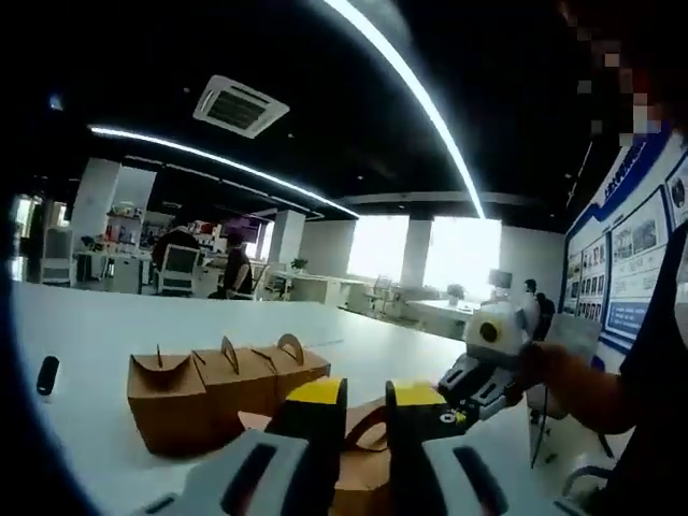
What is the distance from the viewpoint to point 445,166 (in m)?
2.811

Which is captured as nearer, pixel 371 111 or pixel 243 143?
pixel 371 111

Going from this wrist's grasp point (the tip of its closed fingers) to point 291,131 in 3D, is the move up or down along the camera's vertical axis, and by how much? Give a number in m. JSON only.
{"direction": "up", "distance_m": 1.879}

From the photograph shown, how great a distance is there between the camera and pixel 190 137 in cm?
207.9

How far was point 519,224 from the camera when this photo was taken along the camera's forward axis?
11.978 feet

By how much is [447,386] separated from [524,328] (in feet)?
0.349

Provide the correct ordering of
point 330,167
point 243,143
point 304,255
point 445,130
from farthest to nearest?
point 304,255, point 330,167, point 243,143, point 445,130

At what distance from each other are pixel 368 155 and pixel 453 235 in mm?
2529

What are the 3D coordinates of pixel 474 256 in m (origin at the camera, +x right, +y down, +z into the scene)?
(2.277, -0.405, 4.144)

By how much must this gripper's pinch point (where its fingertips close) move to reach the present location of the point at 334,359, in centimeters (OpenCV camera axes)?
(-6.4, 16.1, 42.6)

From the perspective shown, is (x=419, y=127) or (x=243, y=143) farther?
(x=243, y=143)

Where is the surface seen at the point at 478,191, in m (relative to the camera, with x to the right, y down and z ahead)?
(1.924, -1.384, 3.165)

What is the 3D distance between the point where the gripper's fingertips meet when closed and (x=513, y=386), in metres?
0.190

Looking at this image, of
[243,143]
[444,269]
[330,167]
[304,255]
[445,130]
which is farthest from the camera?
[304,255]

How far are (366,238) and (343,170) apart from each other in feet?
7.224

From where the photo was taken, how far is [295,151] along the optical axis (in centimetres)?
284.2

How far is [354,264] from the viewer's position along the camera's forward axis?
5.539 metres

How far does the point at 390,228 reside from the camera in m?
5.149

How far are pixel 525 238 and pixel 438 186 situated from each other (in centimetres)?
207.0

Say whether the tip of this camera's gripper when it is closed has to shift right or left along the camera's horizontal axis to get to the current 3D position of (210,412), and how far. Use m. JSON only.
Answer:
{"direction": "left", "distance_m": 0.164}

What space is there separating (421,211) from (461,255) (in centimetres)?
134.4

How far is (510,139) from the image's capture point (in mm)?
1733

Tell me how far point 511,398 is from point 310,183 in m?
4.538

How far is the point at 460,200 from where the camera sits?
11.566 feet

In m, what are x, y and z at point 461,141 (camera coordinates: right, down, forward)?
(1.148, -1.544, 2.070)

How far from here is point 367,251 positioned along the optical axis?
5.393 metres

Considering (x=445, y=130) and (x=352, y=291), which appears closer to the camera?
(x=445, y=130)
